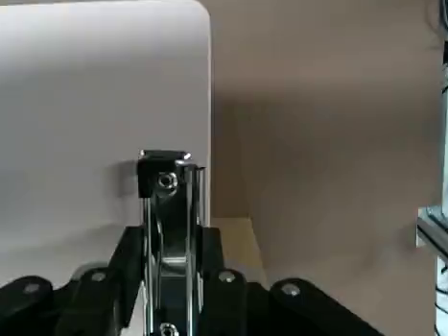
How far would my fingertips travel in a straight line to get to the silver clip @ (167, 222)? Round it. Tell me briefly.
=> That's about 2 centimetres.
